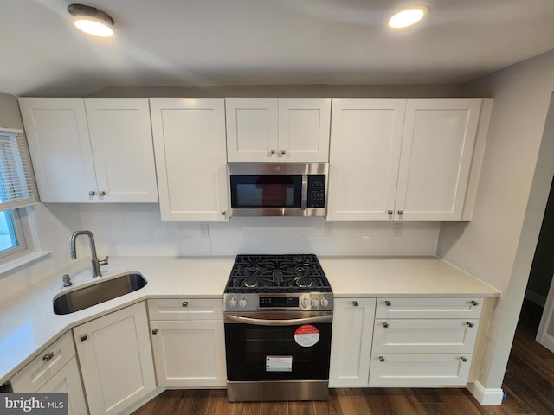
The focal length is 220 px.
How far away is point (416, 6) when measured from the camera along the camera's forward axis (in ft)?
2.90

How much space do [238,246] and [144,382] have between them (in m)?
1.17

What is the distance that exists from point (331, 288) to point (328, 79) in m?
1.56

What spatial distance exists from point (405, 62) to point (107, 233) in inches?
107

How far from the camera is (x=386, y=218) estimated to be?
5.64 ft

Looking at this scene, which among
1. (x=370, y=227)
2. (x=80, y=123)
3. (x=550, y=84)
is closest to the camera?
(x=550, y=84)

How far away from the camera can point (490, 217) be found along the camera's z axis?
157cm

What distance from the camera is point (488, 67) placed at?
146cm

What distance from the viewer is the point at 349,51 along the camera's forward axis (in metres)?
1.26

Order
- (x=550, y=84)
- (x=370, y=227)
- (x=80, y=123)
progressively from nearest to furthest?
(x=550, y=84) < (x=80, y=123) < (x=370, y=227)

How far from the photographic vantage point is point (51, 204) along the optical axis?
1.74 m

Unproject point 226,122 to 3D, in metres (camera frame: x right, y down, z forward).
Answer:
(-0.36, -0.61, 1.57)

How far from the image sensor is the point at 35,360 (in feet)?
3.43

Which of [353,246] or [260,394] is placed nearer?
[260,394]

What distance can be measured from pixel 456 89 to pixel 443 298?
167 cm

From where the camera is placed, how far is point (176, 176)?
5.43 feet

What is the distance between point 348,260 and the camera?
2.01 m

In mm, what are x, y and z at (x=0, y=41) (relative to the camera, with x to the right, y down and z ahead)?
(-1376, -825, 1098)

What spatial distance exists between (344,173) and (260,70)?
93cm

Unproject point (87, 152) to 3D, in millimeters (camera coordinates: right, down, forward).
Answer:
(-1375, -400, 1604)

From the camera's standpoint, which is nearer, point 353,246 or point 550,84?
point 550,84

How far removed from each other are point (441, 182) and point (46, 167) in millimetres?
2933

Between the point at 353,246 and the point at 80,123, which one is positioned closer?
the point at 80,123
